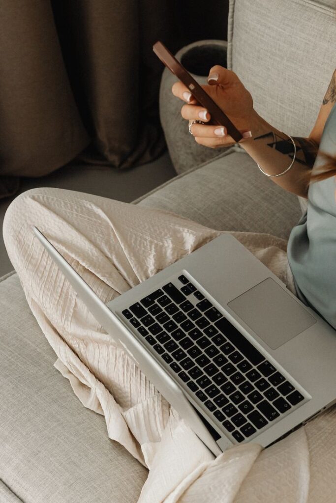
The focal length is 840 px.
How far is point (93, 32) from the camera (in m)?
1.525
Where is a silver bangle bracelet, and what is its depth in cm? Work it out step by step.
Position in the image: (286, 170)
Edges: (269, 176), (295, 145)
Size in pixels = sqrt((295 - 269)**2 + (176 - 145)**2) = 40 px
Real size ~ 5.6 cm
Depth = focal length * real size / size in pixels = 840 * 5.6 / 40 = 117.6 cm
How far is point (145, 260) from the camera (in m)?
1.127
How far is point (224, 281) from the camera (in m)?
1.105
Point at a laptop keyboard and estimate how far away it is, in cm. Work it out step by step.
Position in the image: (212, 359)
Edges: (147, 295), (276, 418)
Size in pixels = sqrt((276 - 147)**2 + (418 - 295)**2) = 178 px
Real size ~ 21.8 cm
Depth = focal length * real size / size in pixels = 840 * 21.8 / 178 = 102.9 cm
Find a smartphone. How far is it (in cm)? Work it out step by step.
Position in the image: (196, 90)
Edges: (154, 43), (239, 140)
Size in pixels = sqrt((239 - 154)**2 + (140 - 43)**2) = 129 px
Real size ~ 14.9 cm
Depth = focal length * real size / size in pixels = 840 * 14.9 / 129 = 97.0 cm
